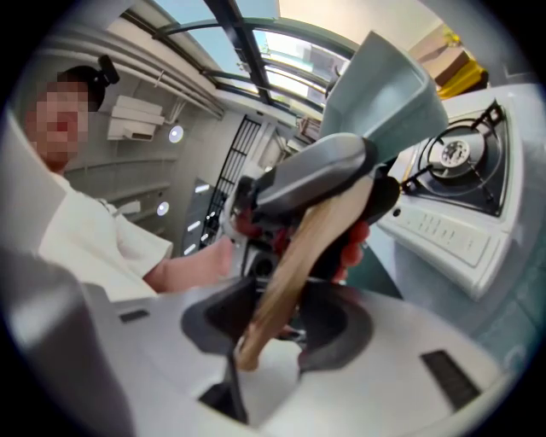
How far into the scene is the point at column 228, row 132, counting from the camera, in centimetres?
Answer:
Approx. 465 cm
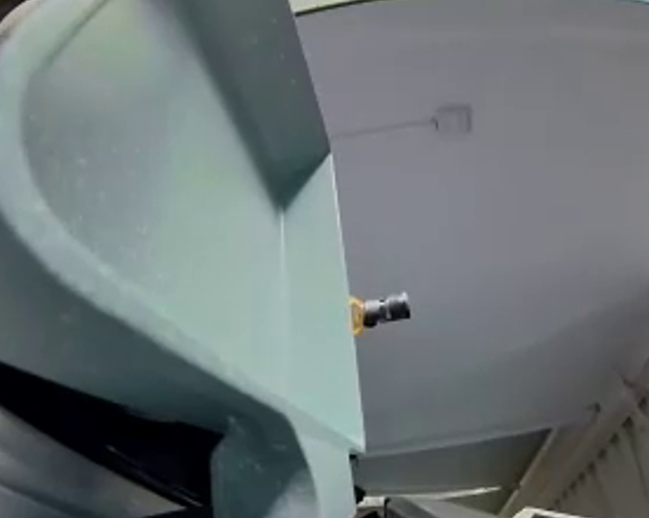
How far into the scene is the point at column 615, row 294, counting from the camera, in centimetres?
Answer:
Approx. 140 cm
